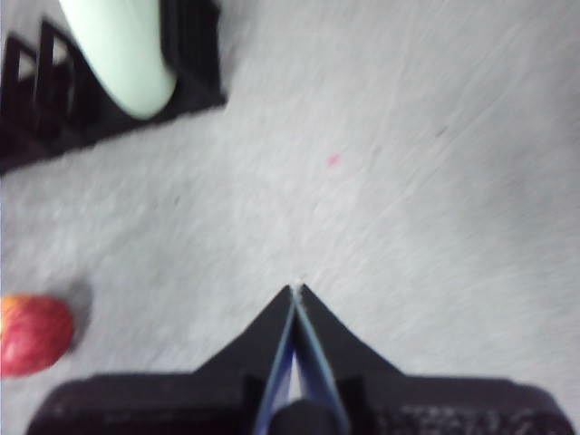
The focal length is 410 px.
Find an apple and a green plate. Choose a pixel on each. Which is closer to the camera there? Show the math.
Apple: pixel (32, 334), depth ≈ 35.5 cm
Green plate: pixel (119, 50), depth ≈ 28.5 cm
Depths: 28.5 < 35.5
Closer: green plate
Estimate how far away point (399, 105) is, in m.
0.342
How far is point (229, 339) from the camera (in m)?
0.348
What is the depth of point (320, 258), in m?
0.336
